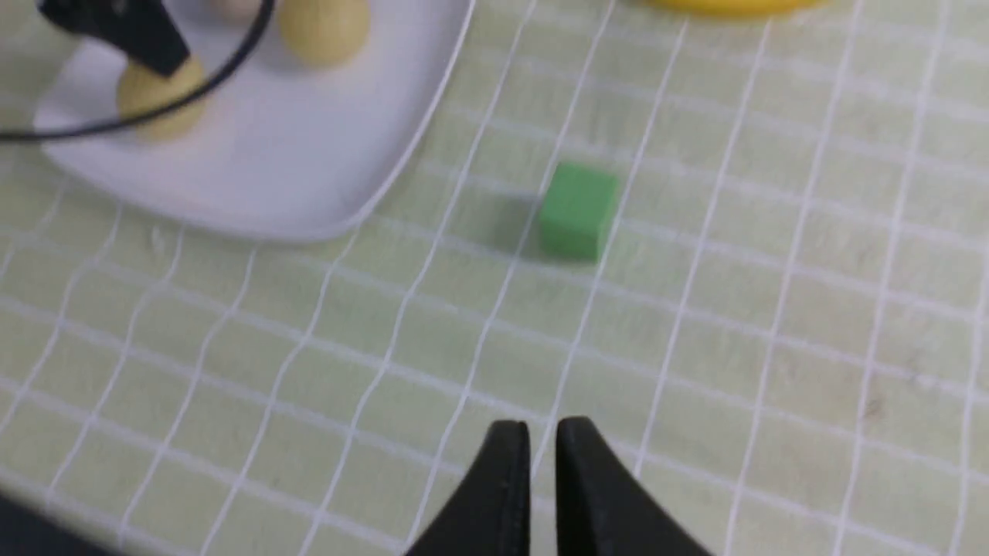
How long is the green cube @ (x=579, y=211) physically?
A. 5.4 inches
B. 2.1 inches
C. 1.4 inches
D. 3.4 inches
B
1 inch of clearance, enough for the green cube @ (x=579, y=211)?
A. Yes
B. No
B
